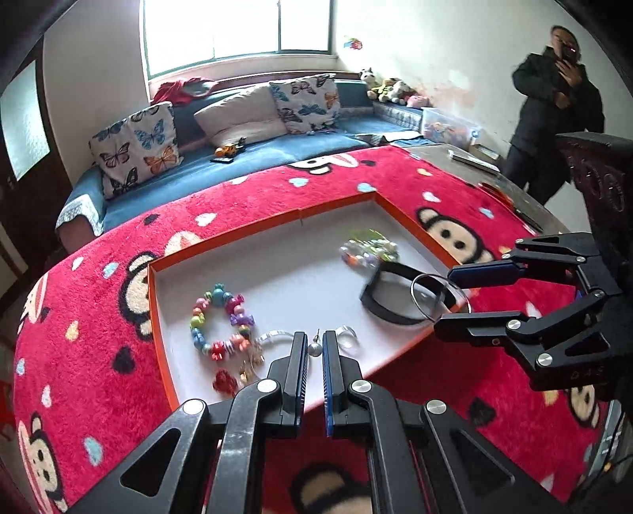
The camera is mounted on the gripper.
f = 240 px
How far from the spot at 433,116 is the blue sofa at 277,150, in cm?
roughly 121.6 cm

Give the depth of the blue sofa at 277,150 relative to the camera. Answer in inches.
roughly 50.4 in

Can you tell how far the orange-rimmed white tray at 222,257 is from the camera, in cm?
roughly 25.6 cm

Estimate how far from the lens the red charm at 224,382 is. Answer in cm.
roughly 16.5 cm

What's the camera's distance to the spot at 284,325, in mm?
roughly 212 mm

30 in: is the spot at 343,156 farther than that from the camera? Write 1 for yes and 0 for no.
0

